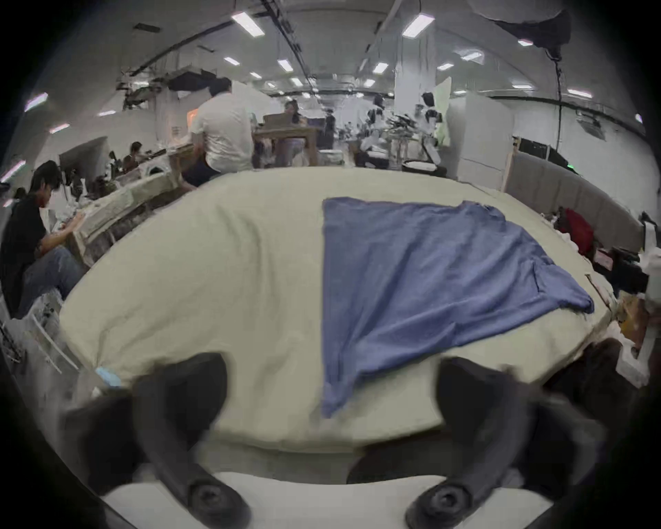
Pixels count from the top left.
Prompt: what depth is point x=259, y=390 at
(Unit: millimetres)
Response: 147 millimetres

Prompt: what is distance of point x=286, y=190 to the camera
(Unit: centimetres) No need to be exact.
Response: 64 centimetres

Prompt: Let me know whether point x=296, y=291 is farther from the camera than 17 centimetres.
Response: yes

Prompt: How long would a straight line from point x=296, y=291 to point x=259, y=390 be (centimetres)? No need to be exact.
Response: 13 centimetres

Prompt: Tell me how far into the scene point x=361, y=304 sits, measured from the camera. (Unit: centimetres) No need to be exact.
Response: 23 centimetres

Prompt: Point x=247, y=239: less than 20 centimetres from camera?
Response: no

